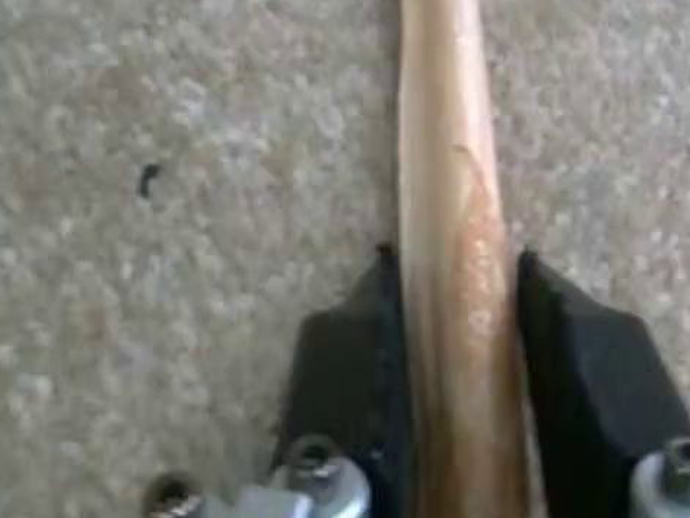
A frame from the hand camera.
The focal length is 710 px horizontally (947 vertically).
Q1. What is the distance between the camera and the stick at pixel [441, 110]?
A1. 15 cm

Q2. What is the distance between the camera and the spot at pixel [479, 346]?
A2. 12 cm

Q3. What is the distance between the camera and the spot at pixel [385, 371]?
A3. 10 cm

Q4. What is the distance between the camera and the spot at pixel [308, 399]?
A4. 10 cm

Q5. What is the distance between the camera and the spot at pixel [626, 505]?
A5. 8 cm

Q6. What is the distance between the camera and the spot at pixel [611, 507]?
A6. 8 cm

